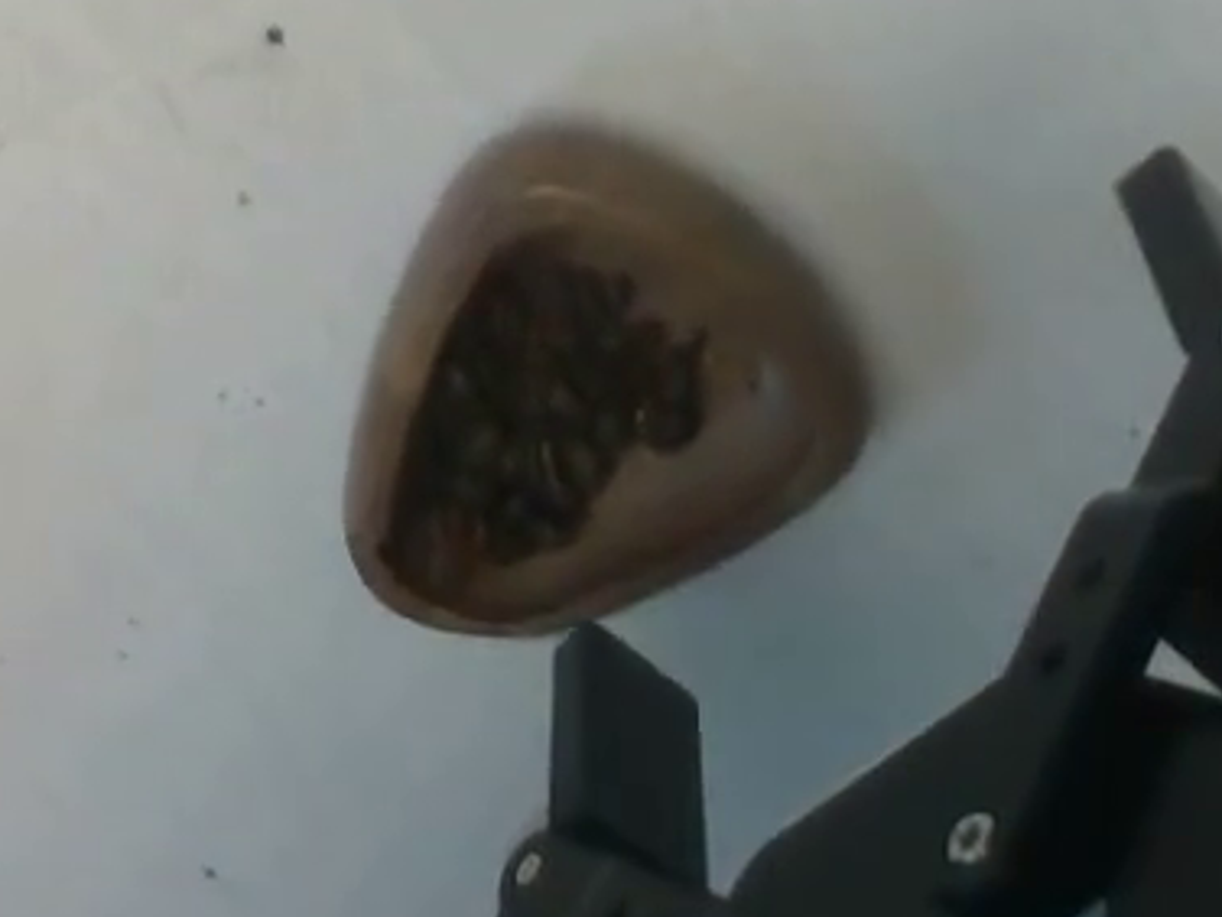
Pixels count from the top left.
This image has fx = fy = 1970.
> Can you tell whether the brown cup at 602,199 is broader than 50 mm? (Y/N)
Y
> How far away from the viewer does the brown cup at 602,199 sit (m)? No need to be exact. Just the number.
0.30
